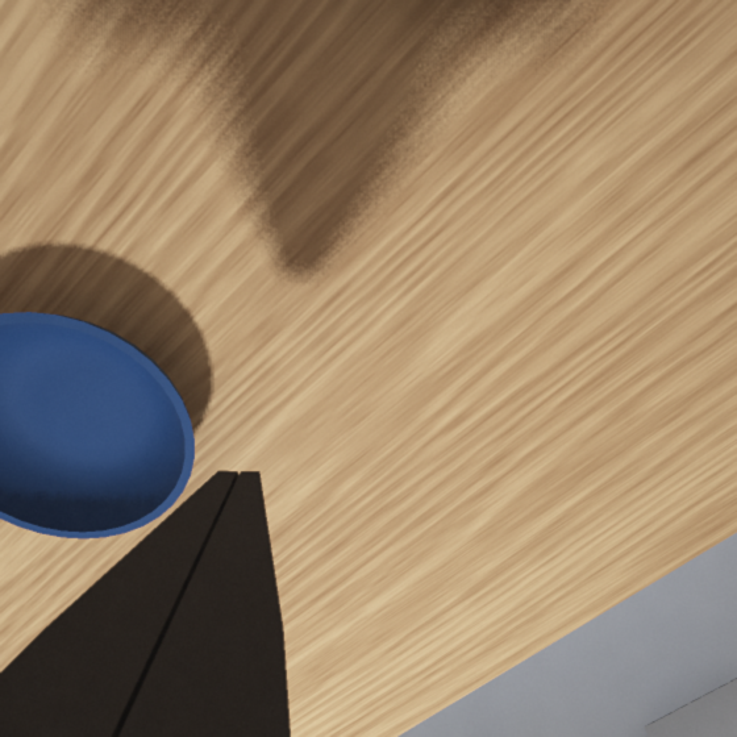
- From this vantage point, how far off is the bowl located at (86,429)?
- 7.0 inches.
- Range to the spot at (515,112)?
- 5.7 inches.
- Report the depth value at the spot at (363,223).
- 6.2 inches.
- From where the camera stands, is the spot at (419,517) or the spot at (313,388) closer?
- The spot at (313,388).
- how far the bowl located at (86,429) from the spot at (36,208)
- 2.9 inches.
